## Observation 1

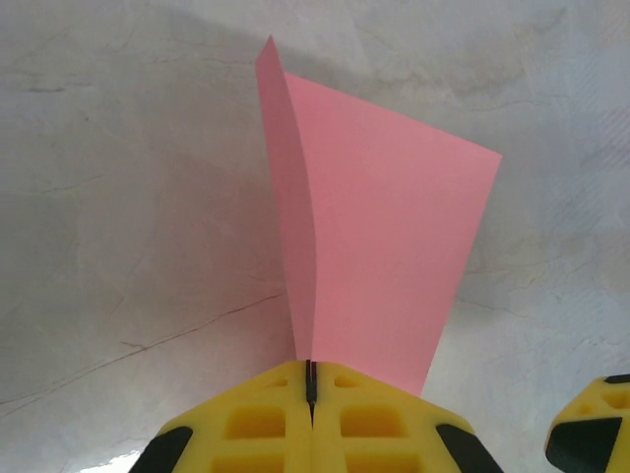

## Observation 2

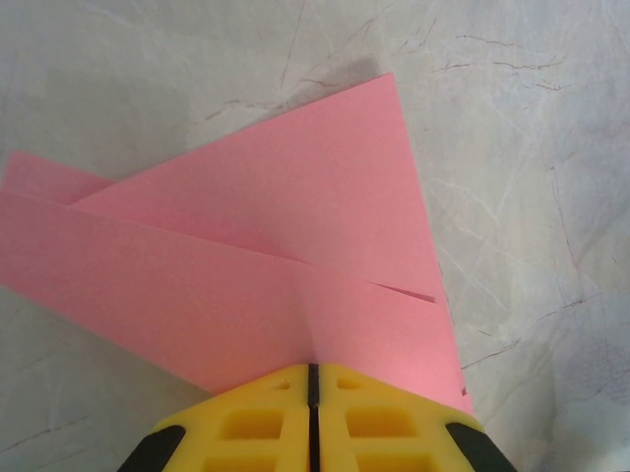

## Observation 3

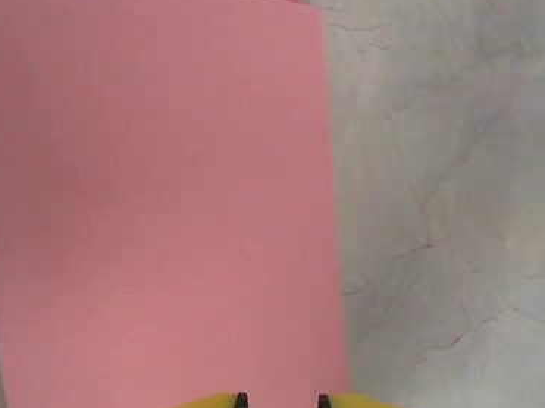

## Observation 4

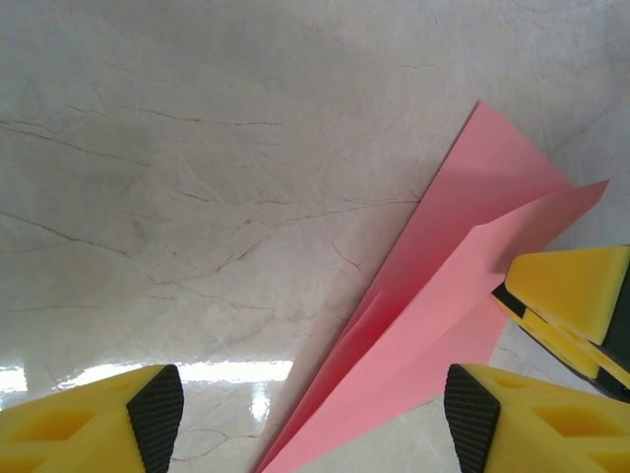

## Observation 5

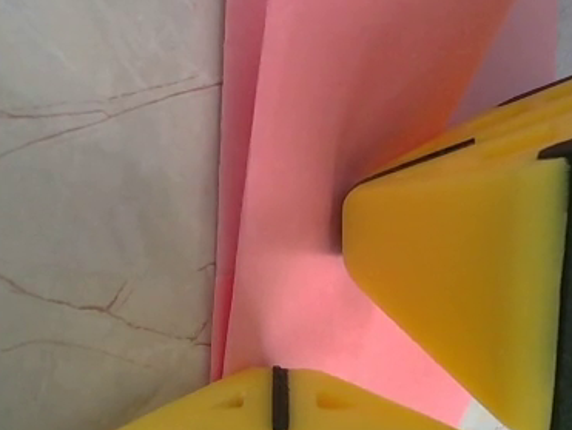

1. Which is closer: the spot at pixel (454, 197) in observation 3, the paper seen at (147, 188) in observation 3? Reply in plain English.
The paper seen at (147, 188) in observation 3 is the nearer one.
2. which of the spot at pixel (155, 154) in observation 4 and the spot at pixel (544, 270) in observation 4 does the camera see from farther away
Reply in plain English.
The spot at pixel (544, 270) in observation 4 is deeper.
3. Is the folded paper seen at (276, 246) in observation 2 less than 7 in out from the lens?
Yes.
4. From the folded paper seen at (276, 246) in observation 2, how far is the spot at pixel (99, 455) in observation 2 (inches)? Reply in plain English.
I'd say 2.1 in.
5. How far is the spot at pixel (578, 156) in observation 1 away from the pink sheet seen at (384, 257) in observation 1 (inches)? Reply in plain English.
Roughly 11.1 in in a straight line.
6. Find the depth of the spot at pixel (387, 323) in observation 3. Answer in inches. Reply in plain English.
About 8.6 in.
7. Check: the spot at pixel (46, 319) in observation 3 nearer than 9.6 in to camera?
Yes.
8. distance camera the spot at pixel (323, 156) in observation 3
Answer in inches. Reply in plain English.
That's 7.2 in.
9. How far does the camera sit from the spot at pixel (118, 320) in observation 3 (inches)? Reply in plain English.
Roughly 5.7 in from the viewpoint.
